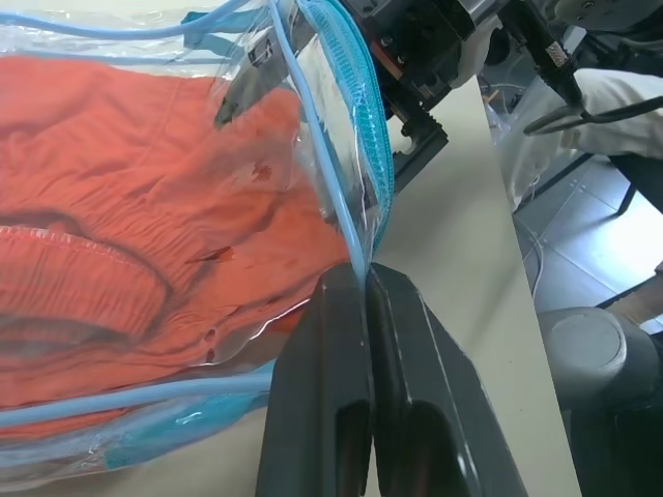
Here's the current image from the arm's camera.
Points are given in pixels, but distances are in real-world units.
Distance (pixel (582, 318), pixel (352, 90))	36.3 cm
pixel (582, 318) distance from lens	37.5 cm
farther of pixel (172, 158) and pixel (44, 217)	pixel (172, 158)
